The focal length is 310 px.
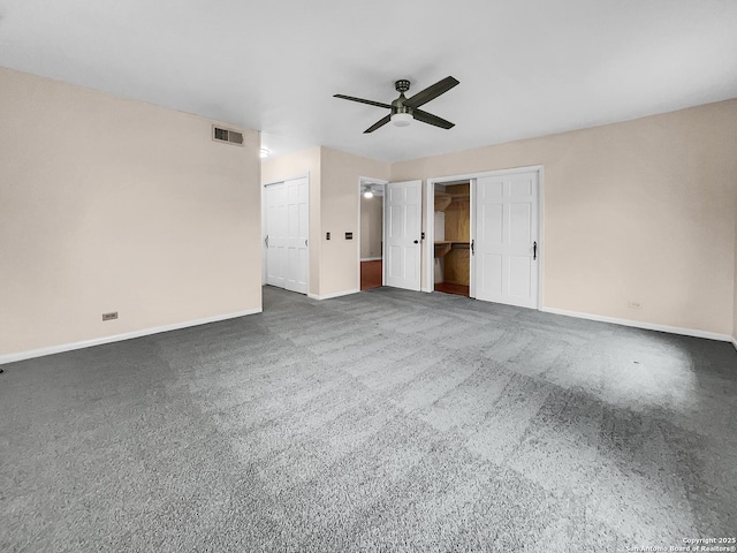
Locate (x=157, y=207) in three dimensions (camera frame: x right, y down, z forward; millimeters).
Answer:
(-2601, -843, 3871)

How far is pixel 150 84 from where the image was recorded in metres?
3.29

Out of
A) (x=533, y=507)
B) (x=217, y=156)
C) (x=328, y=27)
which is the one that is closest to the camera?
(x=533, y=507)

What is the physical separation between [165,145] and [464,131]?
4.08 metres

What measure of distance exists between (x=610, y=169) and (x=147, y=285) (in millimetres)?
6184

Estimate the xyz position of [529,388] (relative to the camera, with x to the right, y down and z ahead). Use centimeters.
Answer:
(127, 89, 249)

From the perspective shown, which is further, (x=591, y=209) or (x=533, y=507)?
(x=591, y=209)

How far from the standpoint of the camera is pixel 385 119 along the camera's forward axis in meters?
3.40

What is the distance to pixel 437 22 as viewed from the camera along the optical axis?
2.32 meters

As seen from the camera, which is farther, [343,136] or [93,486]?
[343,136]

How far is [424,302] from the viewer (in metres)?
5.55

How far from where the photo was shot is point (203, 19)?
2314 millimetres

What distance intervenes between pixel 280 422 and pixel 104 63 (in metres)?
3.56

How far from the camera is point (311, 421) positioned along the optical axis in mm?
2070

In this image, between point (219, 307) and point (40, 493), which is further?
point (219, 307)

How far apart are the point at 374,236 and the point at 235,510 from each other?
11014mm

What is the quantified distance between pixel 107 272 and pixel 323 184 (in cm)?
337

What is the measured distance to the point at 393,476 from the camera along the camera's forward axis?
1595mm

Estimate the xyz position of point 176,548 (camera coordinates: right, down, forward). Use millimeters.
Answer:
(-735, 1044, 1205)

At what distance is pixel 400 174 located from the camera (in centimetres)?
679

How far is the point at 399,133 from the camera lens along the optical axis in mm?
4820

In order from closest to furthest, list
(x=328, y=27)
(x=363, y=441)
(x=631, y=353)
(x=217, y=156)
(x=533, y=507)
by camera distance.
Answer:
(x=533, y=507), (x=363, y=441), (x=328, y=27), (x=631, y=353), (x=217, y=156)

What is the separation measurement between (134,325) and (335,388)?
2.86 meters
